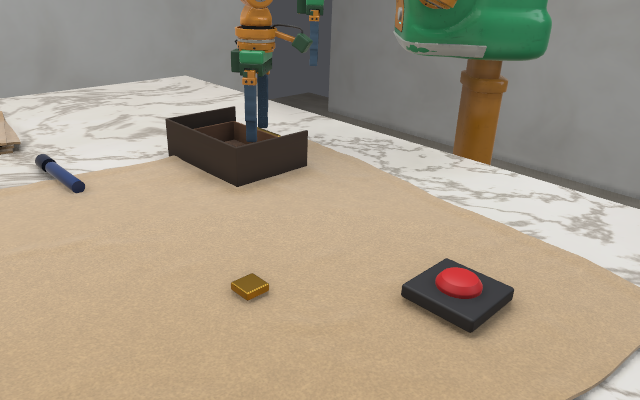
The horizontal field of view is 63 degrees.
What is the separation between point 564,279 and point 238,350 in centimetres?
38.0

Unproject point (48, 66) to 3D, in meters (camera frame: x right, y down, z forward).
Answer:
(-1.286, -0.632, 2.464)

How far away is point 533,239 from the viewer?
26.90 inches

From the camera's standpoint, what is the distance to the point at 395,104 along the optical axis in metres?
3.725

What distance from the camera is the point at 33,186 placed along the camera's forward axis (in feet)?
2.597

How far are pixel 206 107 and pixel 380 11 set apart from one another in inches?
104.56

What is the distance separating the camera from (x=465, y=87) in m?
1.290

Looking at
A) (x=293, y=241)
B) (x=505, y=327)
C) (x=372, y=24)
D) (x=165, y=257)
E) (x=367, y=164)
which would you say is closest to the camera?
(x=505, y=327)

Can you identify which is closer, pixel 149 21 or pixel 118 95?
pixel 118 95

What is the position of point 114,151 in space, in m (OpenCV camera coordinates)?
(-0.381, -0.090, 0.964)

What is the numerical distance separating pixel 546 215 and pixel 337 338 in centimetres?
43.4

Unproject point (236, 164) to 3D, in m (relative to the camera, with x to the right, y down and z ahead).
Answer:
(-0.127, -0.054, 0.793)

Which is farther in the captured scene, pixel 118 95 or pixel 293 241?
pixel 118 95

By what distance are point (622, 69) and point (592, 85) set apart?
0.159 metres

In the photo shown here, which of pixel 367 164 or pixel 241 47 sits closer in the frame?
pixel 241 47

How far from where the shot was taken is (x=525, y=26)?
1.093 meters

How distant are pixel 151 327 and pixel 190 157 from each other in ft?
1.445

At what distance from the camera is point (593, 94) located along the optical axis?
2.768 meters

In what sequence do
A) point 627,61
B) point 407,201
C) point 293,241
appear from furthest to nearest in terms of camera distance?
point 627,61 → point 407,201 → point 293,241

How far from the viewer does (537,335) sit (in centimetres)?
50.5

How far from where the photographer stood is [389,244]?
66.3 cm

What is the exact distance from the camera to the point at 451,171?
3.031 feet

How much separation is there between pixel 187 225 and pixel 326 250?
19.3 centimetres
